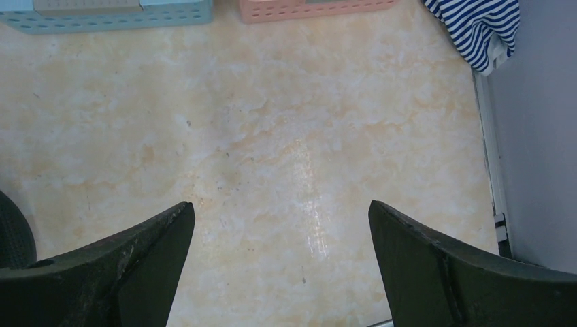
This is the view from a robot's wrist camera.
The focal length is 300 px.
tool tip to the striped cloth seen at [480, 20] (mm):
386
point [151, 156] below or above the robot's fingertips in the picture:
above
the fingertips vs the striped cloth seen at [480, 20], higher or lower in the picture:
lower
